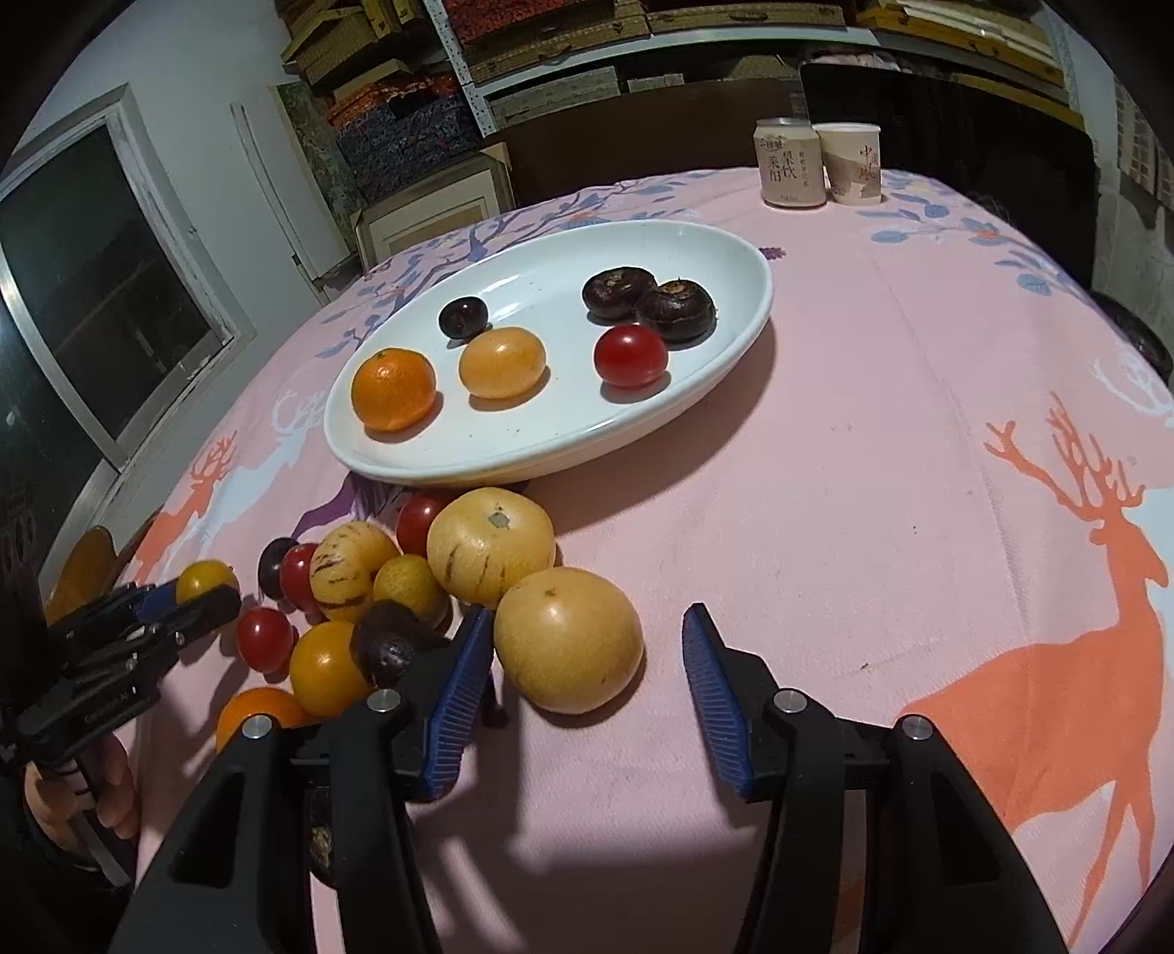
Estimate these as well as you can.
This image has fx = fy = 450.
Can you tell how far the paper cup is from the camera, in cm?

27.2 centimetres

Could you work out the distance between the white plate at (532, 286) and the red cherry tomato at (629, 352), in cm?

17.0 centimetres

What's the red cherry tomato at (629, 352)'s width, in cm?

3.1 centimetres

From this vantage point, how far off is the dark fruit at (613, 293), in cm?

22.9 centimetres

